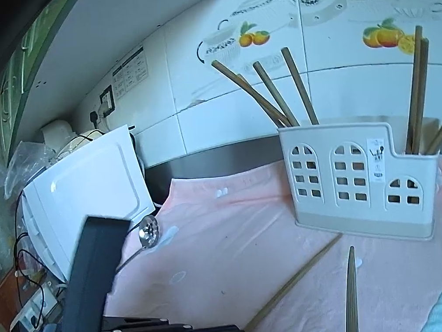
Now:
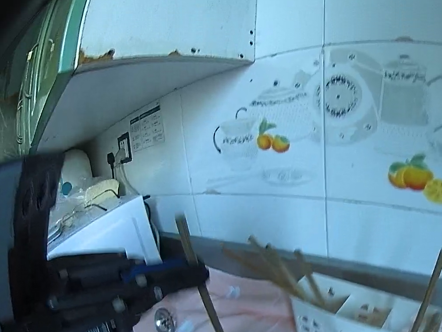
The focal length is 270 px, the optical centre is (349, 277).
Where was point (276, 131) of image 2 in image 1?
[256, 28]
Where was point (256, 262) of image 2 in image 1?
[243, 151]
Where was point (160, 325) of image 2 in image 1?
[144, 234]
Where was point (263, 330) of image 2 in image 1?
[253, 212]
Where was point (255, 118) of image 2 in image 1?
[236, 24]
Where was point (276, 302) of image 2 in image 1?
[266, 181]
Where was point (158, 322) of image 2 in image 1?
[142, 231]
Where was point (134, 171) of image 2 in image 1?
[117, 117]
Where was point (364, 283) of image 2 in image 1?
hidden
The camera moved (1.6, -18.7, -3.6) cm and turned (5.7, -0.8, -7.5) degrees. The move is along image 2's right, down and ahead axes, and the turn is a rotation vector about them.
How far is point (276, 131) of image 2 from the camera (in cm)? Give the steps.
In image 1: (256, 28)
Lens distortion: too large to triangulate
Depth by eye ≈ 38.0 cm
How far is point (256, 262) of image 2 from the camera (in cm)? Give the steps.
In image 1: (243, 151)
Lens distortion: too large to triangulate
Depth by eye ≈ 50.8 cm
